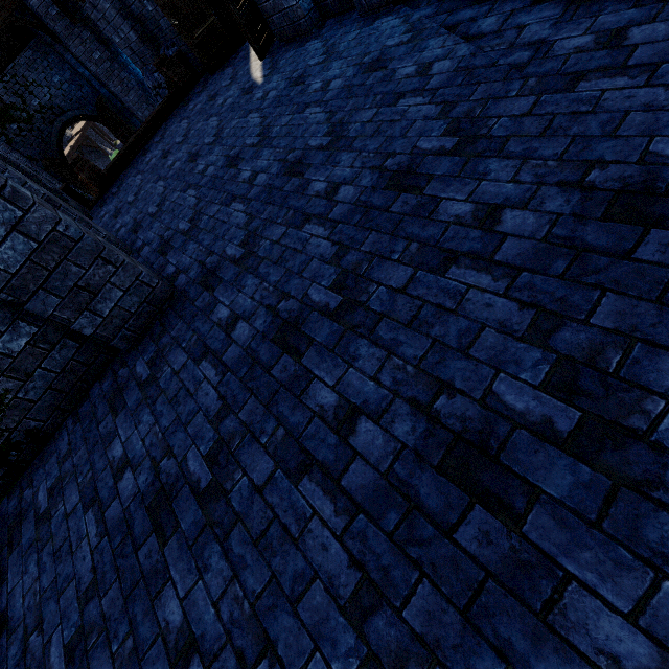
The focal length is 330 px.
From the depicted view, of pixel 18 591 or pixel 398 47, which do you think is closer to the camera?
pixel 18 591

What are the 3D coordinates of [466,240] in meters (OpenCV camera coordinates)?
(0.81, -0.57, 2.05)

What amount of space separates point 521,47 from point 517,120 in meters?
0.90

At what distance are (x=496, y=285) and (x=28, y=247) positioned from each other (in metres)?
3.55

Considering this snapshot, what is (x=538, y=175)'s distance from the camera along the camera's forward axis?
200cm

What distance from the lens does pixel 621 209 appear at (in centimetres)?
167

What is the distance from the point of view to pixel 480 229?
2041 millimetres

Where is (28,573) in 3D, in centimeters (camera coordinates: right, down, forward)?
(-254, 198, 278)

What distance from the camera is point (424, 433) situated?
1.66 m

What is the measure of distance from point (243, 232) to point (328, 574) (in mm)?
3106

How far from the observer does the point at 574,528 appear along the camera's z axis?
1236mm

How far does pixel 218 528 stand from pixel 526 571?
1.64m

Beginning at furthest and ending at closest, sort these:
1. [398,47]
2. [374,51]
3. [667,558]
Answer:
1. [374,51]
2. [398,47]
3. [667,558]

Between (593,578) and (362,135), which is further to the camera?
(362,135)

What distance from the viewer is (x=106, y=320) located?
131 inches

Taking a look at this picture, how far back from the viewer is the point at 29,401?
343 cm

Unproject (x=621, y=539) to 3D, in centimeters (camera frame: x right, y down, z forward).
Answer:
(100, 71, 116)

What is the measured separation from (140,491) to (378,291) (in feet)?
7.62

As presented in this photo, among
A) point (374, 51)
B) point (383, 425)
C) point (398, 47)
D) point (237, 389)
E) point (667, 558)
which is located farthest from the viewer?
point (374, 51)

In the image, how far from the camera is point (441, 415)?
1.66m

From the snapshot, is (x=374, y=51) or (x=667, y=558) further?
(x=374, y=51)

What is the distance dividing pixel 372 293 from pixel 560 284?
41.3 inches

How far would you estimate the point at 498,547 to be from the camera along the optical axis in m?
1.32
